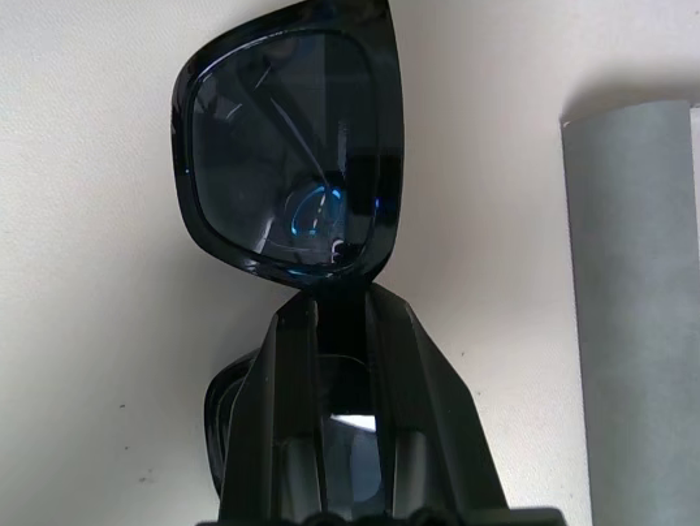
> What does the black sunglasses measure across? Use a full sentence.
A gripper closing on the black sunglasses needs an opening of about 54 mm.
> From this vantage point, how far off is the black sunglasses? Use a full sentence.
The range from the camera to the black sunglasses is 119 mm.
